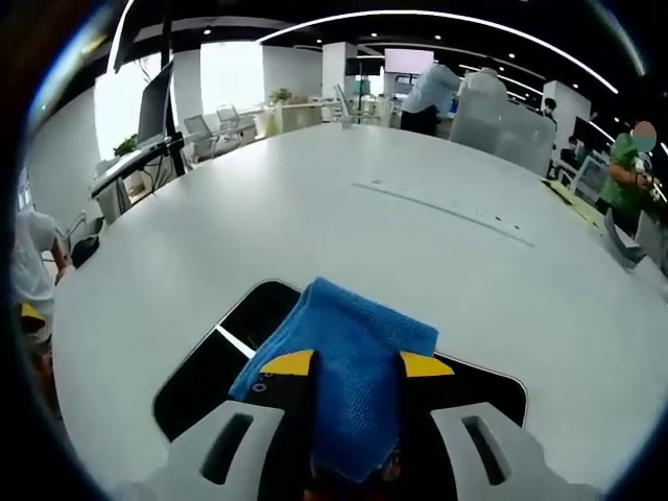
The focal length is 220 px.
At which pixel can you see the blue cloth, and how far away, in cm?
(350,364), 10.8 cm

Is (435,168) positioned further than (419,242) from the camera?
Yes

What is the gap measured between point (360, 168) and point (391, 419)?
0.394m

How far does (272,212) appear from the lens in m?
0.273

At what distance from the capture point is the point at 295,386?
7.5 cm

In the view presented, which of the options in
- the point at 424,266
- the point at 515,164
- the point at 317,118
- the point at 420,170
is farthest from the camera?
the point at 317,118

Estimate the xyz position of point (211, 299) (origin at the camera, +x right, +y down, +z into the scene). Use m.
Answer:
(-0.121, 0.039, 0.167)

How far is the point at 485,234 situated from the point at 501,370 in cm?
18.2

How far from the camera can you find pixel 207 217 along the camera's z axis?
0.885 feet

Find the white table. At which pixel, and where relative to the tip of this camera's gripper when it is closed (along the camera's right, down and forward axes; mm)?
(418, 239), offset (67, -72, 104)

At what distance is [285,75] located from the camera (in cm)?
391.2

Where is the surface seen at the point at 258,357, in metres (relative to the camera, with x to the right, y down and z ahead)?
(-0.054, 0.063, 0.116)

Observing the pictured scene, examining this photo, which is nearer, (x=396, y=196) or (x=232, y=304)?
(x=232, y=304)

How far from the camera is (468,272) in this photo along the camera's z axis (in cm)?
19.4

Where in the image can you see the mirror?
[214,360]

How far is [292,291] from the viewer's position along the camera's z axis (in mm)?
171

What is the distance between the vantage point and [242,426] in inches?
1.91

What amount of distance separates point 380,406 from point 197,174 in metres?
0.581

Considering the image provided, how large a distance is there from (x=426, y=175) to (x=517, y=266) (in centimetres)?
24.8

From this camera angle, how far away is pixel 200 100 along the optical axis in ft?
9.382
